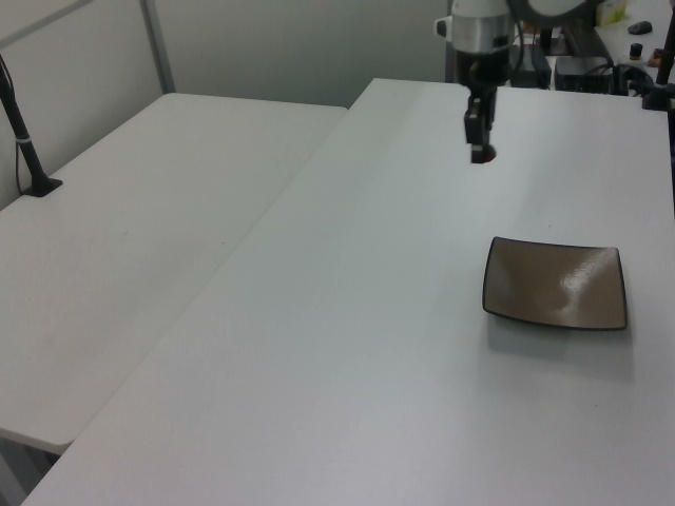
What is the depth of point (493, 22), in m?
0.873
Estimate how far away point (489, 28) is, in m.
0.878
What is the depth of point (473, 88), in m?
0.937
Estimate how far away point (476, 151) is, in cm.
100.1
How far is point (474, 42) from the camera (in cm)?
89.3
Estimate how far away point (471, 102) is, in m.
0.946
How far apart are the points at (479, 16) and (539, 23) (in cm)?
10.5
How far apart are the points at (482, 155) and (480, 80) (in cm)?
12.8
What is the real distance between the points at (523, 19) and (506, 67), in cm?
13.5
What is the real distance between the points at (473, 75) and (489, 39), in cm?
5.8
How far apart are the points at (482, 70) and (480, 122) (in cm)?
7.4
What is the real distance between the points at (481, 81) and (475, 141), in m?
0.091
